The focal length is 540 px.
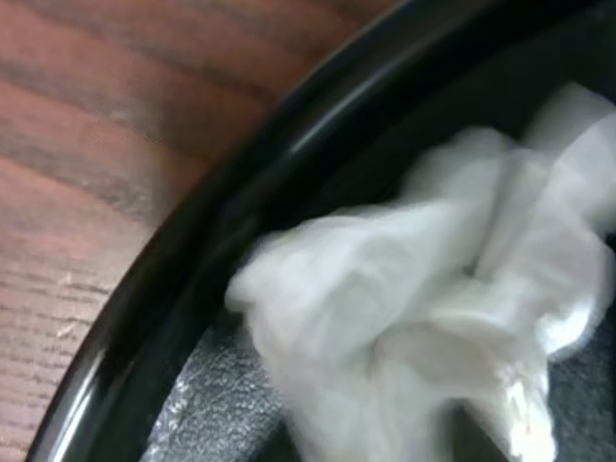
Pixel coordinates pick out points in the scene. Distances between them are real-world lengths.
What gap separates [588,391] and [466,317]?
0.142 feet

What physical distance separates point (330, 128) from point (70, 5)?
51 mm

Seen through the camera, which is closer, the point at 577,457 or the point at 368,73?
the point at 368,73

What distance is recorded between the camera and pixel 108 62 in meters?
0.103

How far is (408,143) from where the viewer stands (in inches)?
4.09

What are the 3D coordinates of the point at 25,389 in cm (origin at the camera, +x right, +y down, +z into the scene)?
(-5.5, 3.1, 11.3)

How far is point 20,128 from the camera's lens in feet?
0.342

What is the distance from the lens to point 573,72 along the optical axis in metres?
0.102

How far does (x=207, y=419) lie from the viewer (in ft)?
0.366

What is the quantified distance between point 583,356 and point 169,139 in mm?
99

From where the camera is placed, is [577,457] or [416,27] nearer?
[416,27]

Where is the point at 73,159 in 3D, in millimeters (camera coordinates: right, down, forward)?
(-43, -13, 106)

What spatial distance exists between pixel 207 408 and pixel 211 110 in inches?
2.31

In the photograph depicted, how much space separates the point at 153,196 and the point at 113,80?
0.072ft

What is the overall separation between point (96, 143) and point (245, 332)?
45 mm

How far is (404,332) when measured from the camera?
99 mm

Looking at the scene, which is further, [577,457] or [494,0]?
[577,457]

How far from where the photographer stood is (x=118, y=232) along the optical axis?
4.25 inches

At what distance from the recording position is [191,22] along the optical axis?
0.333ft

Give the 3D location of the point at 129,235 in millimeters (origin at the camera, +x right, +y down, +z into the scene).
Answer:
(-33, 1, 108)

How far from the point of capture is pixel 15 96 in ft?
0.339
